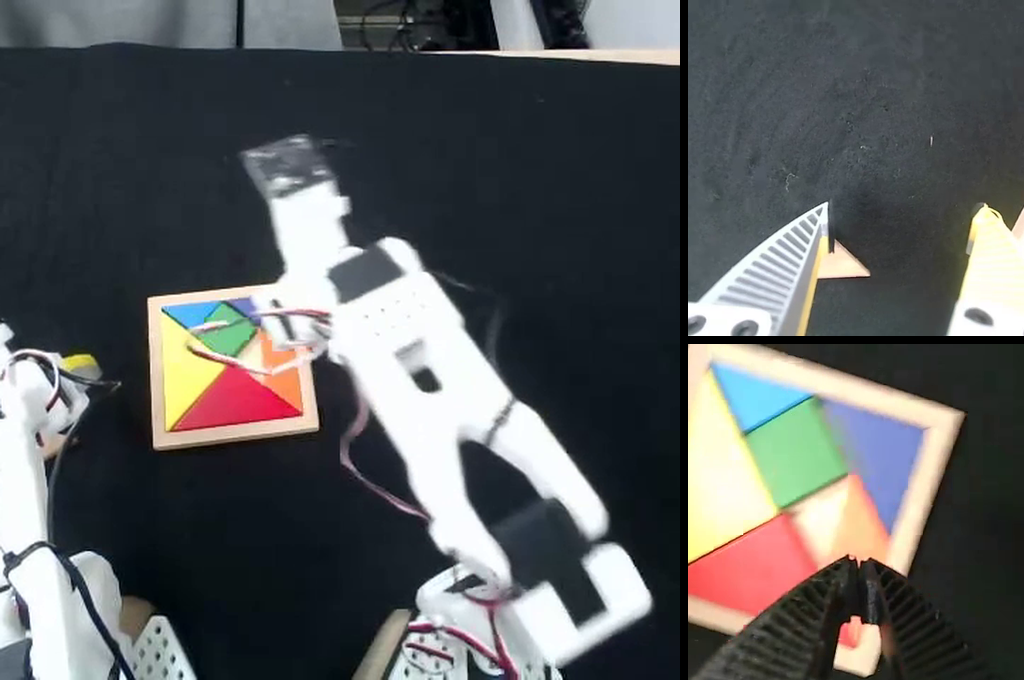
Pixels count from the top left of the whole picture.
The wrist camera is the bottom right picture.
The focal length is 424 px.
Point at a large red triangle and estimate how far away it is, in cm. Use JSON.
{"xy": [744, 570], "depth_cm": 19.1}
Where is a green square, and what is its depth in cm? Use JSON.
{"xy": [795, 464], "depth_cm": 18.4}
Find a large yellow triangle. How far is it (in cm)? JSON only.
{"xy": [716, 502], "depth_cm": 18.8}
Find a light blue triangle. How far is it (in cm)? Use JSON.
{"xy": [757, 394], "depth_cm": 18.3}
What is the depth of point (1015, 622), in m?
0.189
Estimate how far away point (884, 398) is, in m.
0.177
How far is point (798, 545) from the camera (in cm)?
19.0
